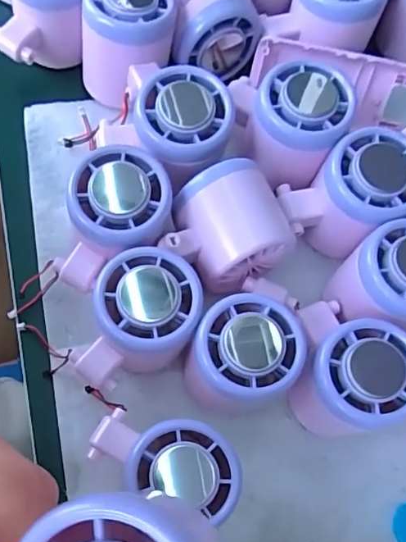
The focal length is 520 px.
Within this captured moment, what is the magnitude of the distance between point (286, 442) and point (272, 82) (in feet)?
0.674

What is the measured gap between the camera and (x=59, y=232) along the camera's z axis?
32.7 centimetres

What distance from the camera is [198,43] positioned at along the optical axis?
14.42 inches

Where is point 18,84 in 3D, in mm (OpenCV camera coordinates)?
(-133, -123, 389)

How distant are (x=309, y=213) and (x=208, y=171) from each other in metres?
0.065

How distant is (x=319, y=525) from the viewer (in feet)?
0.905

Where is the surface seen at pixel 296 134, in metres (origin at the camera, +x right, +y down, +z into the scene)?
(0.048, -0.067, 0.321)

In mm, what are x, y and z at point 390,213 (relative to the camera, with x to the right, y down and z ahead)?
(96, -24, 307)

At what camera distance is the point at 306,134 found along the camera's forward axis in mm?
320

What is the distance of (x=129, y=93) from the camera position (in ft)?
1.118

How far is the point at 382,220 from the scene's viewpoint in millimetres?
306

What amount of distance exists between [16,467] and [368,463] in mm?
214

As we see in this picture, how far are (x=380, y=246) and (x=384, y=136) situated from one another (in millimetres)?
64

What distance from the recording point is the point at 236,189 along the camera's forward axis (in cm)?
29.6

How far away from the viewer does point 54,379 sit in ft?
0.948

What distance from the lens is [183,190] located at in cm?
30.4
